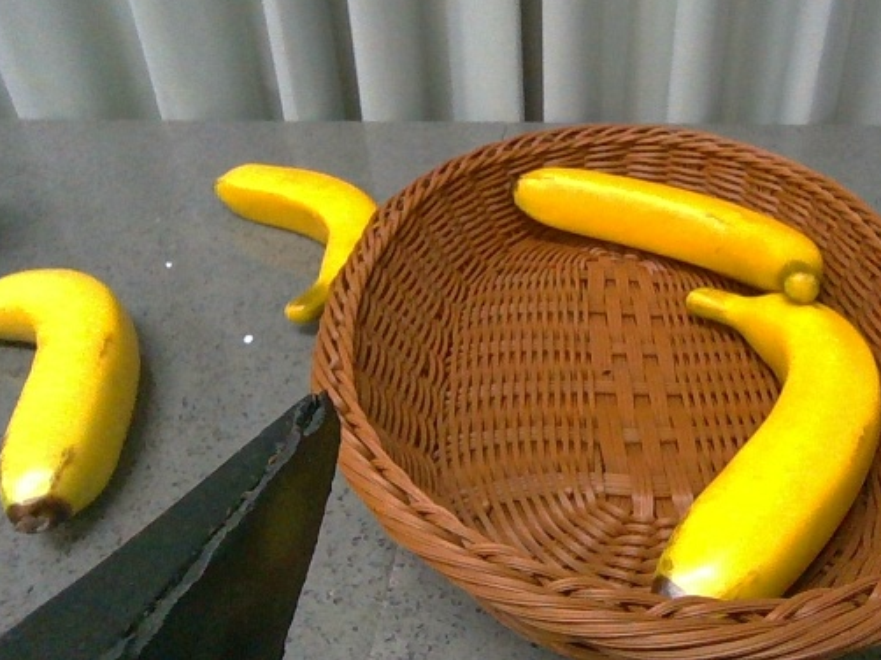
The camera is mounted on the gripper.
Ignoring left-right and up-down, how far ahead of the fingers along the approach axis is the banana located at <69, 425>? Roughly is fine. Answer in a sentence.
Looking down the gripper's axis, the fingertips are behind the banana located at <69, 425> by 124 mm.
how far left right up down to get on the banana located at <69, 425>
Roughly is fine. Answer in a sentence.
The in-plane displacement between the gripper axis and the banana located at <69, 425> amounts to 194 mm left and 126 mm down.
how far r the fingers from the apple basket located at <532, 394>
Roughly is fine. Answer in a sentence.
The Euclidean distance from the gripper fingertips to the apple basket is 222 mm.
